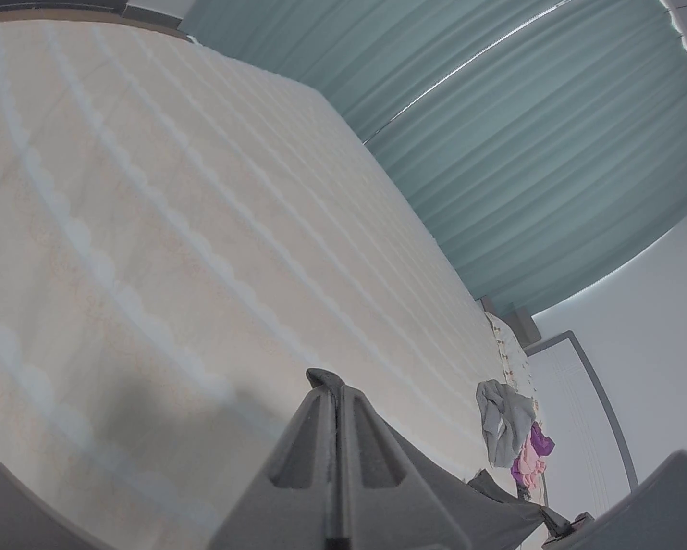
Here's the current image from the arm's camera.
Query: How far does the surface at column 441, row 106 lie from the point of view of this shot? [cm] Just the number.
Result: 114.1
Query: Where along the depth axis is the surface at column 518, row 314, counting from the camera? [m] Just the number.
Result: 1.665
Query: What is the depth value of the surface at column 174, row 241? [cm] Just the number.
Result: 17.6
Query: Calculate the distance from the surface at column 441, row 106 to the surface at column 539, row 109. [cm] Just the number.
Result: 57.7
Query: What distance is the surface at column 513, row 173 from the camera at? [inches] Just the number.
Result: 48.1
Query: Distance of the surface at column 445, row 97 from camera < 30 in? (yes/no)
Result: no
